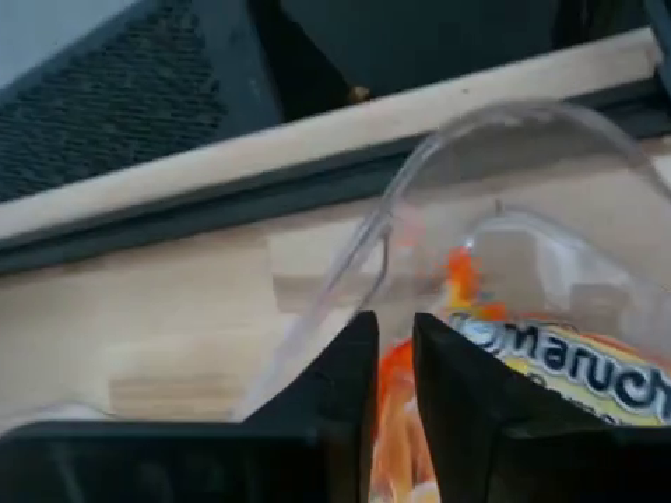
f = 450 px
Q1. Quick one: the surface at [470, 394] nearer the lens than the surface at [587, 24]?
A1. yes

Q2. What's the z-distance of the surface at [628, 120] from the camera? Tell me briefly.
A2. Approximately 16.6 cm.

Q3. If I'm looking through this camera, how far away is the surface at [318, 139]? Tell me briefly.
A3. Depth: 20.9 cm.

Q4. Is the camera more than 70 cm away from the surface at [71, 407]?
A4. no

